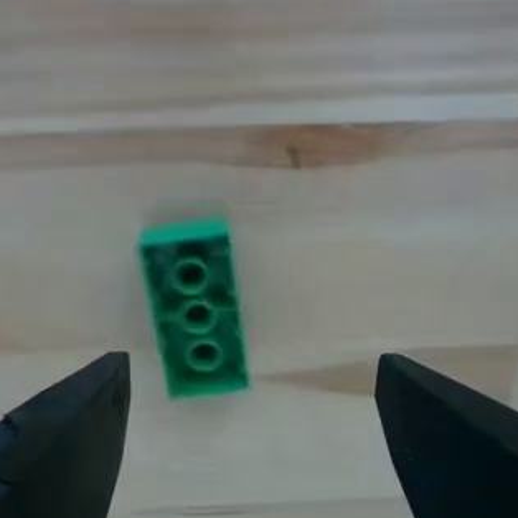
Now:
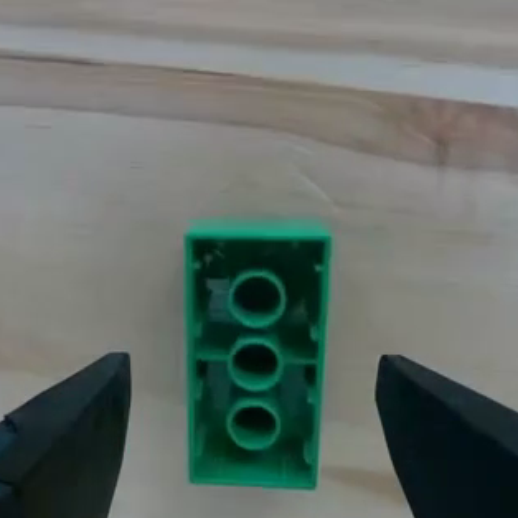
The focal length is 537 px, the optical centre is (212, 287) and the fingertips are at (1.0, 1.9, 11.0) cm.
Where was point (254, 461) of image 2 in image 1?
[209, 379]
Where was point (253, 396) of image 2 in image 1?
[200, 337]
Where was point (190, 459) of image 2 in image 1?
[167, 385]
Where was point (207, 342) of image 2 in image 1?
[164, 309]
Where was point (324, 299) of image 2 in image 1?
[233, 269]
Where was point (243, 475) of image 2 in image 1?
[204, 390]
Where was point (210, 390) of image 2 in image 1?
[172, 339]
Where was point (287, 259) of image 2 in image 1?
[205, 247]
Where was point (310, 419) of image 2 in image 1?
[240, 345]
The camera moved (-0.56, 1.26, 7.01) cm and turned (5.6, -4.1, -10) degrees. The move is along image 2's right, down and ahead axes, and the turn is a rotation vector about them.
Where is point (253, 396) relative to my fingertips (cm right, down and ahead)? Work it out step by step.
Match in image 1: (200, 337)
Lens distortion: small
Corrected for the turn = (200, 337) rotated by (-5.6, 4.1, 10) degrees = (225, 391)
Parallax in x = 225 − 253 = -28 px
Pixels from centre = 225 − 212 = 13 px
Depth = (focal length × move right − pixels from centre × move ahead) ÷ parallax = (537 × (-0.56) − 13 × 7.01) ÷ (-28) = (-300.72 − 91.13) ÷ (-28) = -391.85 ÷ (-28) = 14.0 cm
Right of the camera = (x − centre x) × depth ÷ focal length = (253 − 212) × 14.0 ÷ 537 = 1.1 cm
Down from the camera = (y − centre y) × depth ÷ focal length = (396 − 287) × 14.0 ÷ 537 = 2.8 cm
Offset = (right, down, depth) − fingertips = (1.1, 2.8, 14.0) − (1.0, 1.9, 11.0) = (0.1, 0.9, 3.0) cm
Between the fingers? no
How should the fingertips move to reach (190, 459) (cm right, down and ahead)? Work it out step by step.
Match in image 1: (167, 385)
Lens distortion: small
Corrected for the turn = (167, 385) rotated by (-5.6, 4.1, 10) degrees = (184, 433)
Parallax in y = 433 − 459 = -26 px
Pixels from centre = 433 − 287 = 146 px
Depth = (focal length × move down − pixels from centre × move ahead) ÷ parallax = (537 × 1.26 − 146 × 7.01) ÷ (-26) = (676.62 − 1023.46) ÷ (-26) = -346.84 ÷ (-26) = 13.3 cm
Right of the camera = (x − centre x) × depth ÷ focal length = (190 − 212) × 13.3 ÷ 537 = -0.5 cm
Down from the camera = (y − centre y) × depth ÷ focal length = (459 − 287) × 13.3 ÷ 537 = 4.3 cm
Offset = (right, down, depth) − fingertips = (-0.5, 4.3, 13.3) − (1.0, 1.9, 11.0) = (-1.5, 2.4, 2.3) cm
Between the fingers? no
